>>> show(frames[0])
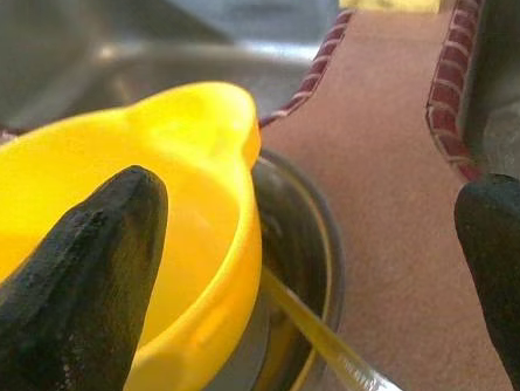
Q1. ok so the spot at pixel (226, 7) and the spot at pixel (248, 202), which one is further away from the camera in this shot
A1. the spot at pixel (226, 7)

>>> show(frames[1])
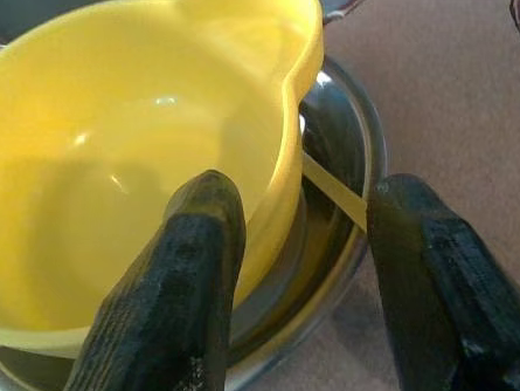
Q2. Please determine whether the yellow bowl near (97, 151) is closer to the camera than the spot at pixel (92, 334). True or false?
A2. false

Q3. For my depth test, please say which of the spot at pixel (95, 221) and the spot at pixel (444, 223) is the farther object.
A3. the spot at pixel (95, 221)

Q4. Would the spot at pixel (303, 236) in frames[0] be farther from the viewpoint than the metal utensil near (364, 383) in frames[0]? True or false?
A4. true

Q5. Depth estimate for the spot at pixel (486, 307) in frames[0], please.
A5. ~89mm

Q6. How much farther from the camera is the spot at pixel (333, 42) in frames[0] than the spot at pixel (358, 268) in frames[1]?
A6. 148mm

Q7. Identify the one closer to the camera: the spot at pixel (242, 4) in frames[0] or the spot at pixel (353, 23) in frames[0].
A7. the spot at pixel (353, 23) in frames[0]

